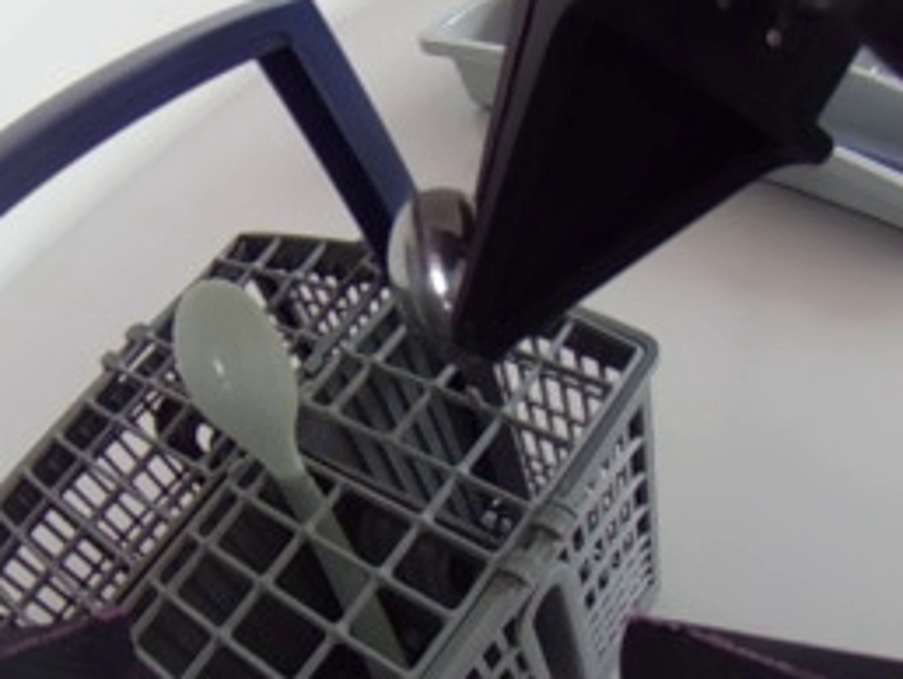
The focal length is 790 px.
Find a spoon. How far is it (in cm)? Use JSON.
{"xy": [236, 362], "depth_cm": 15.8}
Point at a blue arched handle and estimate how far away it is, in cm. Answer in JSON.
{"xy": [274, 29], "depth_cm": 14.5}
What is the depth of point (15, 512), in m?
0.216
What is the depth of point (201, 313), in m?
0.155
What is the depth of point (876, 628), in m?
0.221
